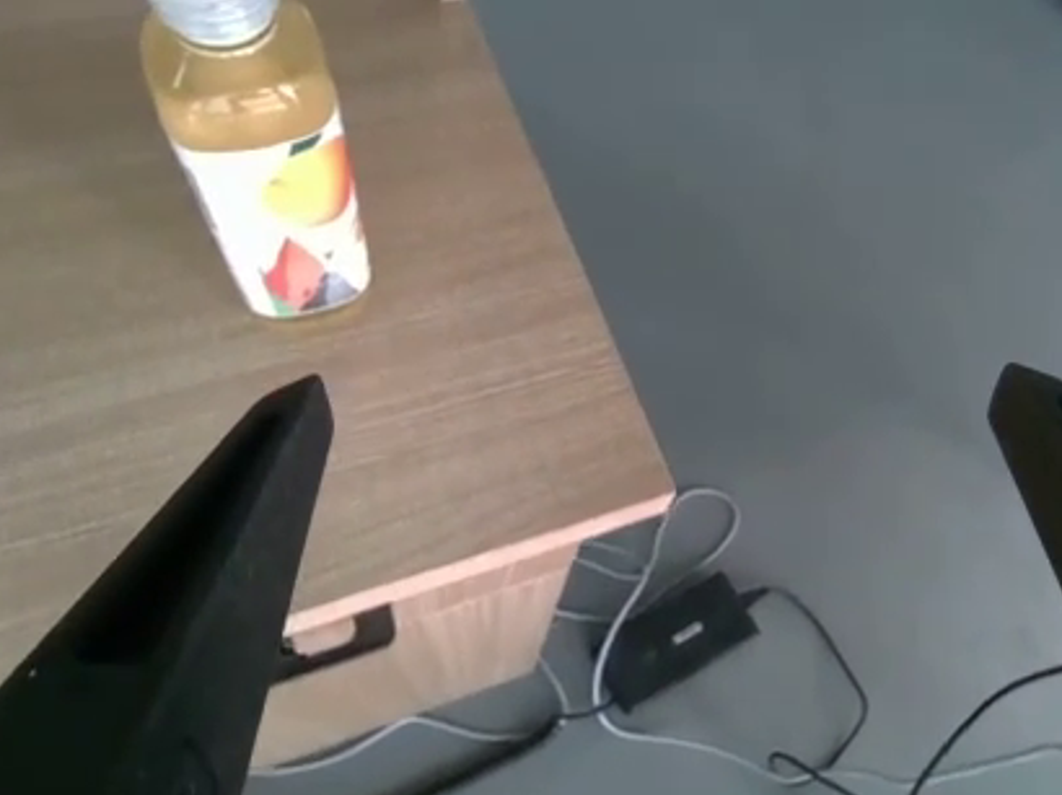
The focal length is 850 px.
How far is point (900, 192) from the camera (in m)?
1.502
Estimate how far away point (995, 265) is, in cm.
145.7
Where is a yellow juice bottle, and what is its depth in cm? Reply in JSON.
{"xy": [262, 174], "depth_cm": 30.5}
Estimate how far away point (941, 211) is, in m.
1.496
